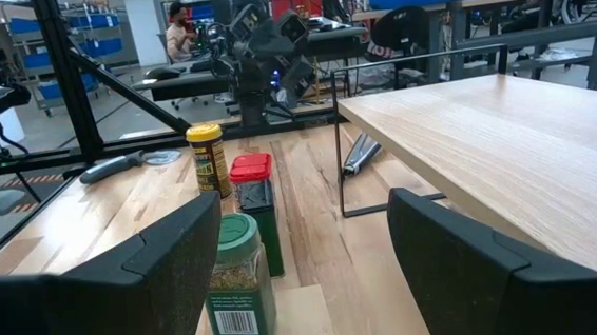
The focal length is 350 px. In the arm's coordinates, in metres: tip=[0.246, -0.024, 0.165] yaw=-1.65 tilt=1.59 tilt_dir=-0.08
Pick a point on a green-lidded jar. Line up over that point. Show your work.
Green-lidded jar: pixel (241, 301)
Where the gripper would land: below the image
Gap right in the image ≈ -0.048 m
Gap up in the image ≈ 0.090 m
Image right, in the arm's axes = (cos(yaw), sin(yaw)) = (cos(-1.65), sin(-1.65)) = (-0.079, -0.997)
Image up, in the arm's axes = (-sin(yaw), cos(yaw)) = (0.997, -0.079)
Move = gap right × image right + gap up × image up = -0.048 × (-0.079, -0.997) + 0.090 × (0.997, -0.079) = (0.094, 0.041) m
New position = tip + move = (0.246, -0.024) + (0.094, 0.041) = (0.340, 0.017) m
Distance to move = √(0.094² + 0.041²) = 0.103 m
Lined up before moving (within 0.02 m)? 0.103 ≥ 0.02, so no
